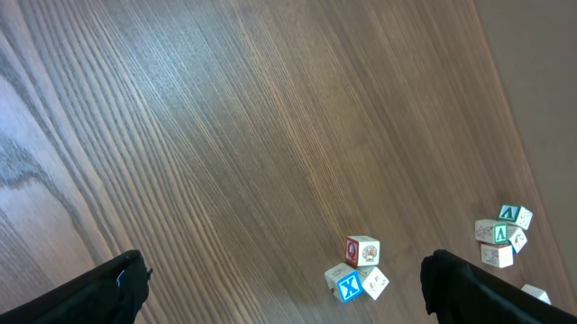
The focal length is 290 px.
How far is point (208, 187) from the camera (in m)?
0.318
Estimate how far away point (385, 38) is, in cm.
40.2
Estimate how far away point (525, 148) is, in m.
0.499
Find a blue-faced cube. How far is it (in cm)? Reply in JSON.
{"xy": [516, 214], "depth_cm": 45.3}
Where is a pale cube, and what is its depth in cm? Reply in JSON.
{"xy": [373, 279], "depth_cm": 35.5}
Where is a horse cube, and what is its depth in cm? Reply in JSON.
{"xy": [343, 282], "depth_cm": 34.1}
